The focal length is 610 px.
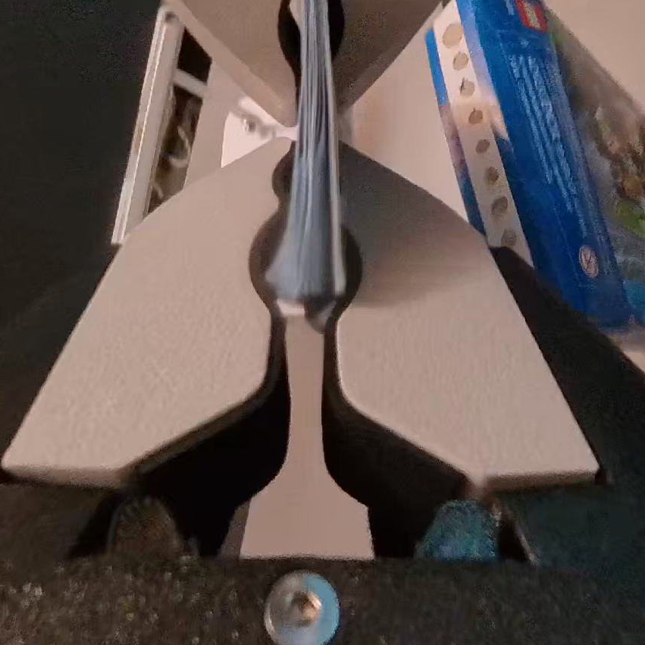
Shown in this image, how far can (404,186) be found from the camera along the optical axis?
107 millimetres

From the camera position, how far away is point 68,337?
0.261ft

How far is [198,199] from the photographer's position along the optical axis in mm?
102

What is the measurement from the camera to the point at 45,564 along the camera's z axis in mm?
61

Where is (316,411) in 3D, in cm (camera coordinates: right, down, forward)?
(-0.7, 6.3, 52.7)

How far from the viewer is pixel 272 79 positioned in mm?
116

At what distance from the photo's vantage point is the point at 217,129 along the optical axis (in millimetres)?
640

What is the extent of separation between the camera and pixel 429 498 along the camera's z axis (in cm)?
7.3

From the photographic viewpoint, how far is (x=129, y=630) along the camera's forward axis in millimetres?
54

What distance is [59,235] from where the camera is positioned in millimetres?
416
